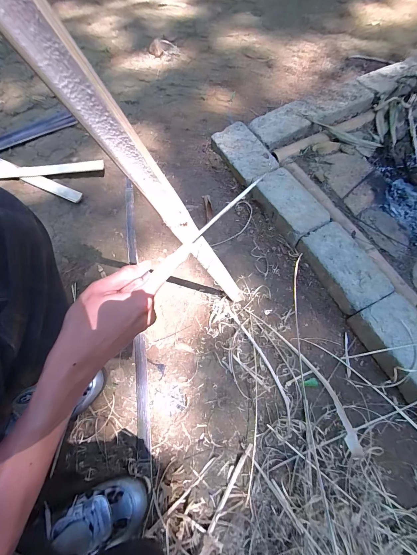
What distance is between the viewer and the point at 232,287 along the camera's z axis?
56.3 centimetres

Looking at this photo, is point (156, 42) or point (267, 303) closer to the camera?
point (267, 303)

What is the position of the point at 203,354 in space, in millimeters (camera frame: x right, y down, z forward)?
(-11, 173, 590)

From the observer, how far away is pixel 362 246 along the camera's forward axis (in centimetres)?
62.2

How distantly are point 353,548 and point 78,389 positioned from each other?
1.685ft

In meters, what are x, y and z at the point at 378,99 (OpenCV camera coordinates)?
(0.539, -0.564, 0.825)

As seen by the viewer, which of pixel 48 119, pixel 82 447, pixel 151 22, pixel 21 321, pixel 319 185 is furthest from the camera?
pixel 151 22

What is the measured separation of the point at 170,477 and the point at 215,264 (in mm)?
408

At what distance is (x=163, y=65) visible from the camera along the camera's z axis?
1.090 m

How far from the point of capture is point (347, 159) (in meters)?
0.749

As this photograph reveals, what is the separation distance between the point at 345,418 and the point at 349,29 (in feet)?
5.235

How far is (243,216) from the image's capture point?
72.5 centimetres

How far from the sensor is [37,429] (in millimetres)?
234

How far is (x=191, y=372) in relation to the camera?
1.887 ft

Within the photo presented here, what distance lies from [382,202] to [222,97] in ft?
2.213

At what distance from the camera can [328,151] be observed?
76.7cm

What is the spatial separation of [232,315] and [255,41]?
125.4 centimetres

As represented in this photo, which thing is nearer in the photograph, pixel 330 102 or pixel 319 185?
pixel 319 185

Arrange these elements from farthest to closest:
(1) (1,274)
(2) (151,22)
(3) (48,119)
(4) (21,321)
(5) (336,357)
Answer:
(2) (151,22), (3) (48,119), (5) (336,357), (4) (21,321), (1) (1,274)

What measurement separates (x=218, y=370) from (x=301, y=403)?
0.182 metres

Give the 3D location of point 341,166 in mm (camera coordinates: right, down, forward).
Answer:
(374, -313, 733)

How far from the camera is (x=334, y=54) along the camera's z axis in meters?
1.072

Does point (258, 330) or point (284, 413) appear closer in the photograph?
point (284, 413)
